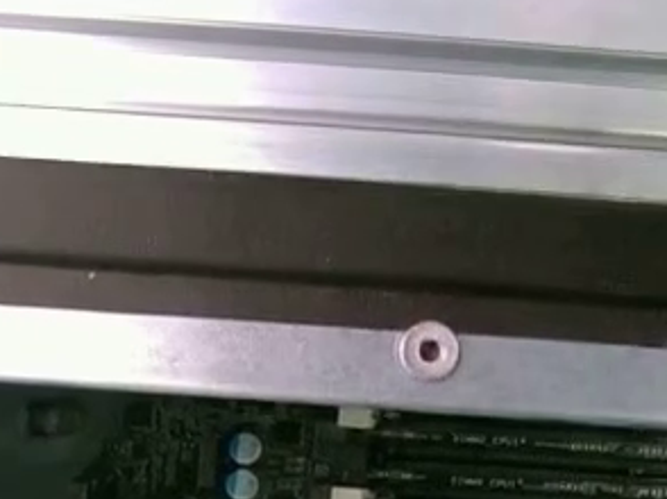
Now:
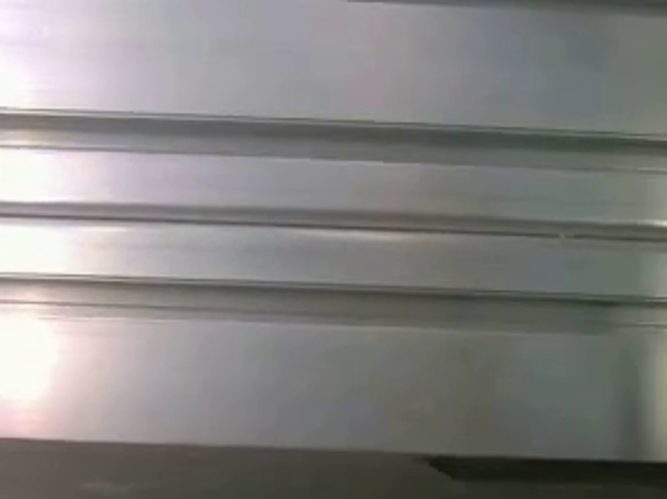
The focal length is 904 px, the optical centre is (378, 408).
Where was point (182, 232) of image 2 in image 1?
[498, 145]
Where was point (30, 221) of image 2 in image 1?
[364, 130]
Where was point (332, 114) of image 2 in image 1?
[636, 45]
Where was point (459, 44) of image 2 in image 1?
out of view
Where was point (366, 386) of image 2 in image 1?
hidden
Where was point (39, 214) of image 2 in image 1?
[372, 124]
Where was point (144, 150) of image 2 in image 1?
[468, 71]
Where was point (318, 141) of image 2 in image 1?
[622, 69]
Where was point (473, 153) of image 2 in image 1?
out of view
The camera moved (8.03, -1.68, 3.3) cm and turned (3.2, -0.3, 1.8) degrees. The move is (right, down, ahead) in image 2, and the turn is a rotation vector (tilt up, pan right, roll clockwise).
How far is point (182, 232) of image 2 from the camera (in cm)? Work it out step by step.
In image 1: (498, 145)
Lens distortion: small
Without the rotation = (498, 145) rotated by (-3.2, 0.3, -1.8) degrees = (494, 195)
Shift in x = 494 - 182 = 312 px
Pixels from centre = 494 - 378 = 116 px
Depth = (focal length · move right - pixels from centre · move ahead) / shift = (904 · 8.03 - 116 · 3.3) / 312 = (7259.12 - 382.8) / 312 = 6876.32 / 312 = 22.0 cm
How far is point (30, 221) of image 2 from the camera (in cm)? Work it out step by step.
In image 1: (364, 130)
Lens distortion: small
Without the rotation = (364, 130) rotated by (-3.2, 0.3, -1.8) degrees = (361, 185)
Shift in x = 361 - 30 = 331 px
Pixels from centre = 361 - 378 = -17 px
Depth = (focal length · move right - pixels from centre · move ahead) / shift = (904 · 8.03 - (-17) · 3.3) / 331 = (7259.12 - (-56.1)) / 331 = 7315.22 / 331 = 22.1 cm
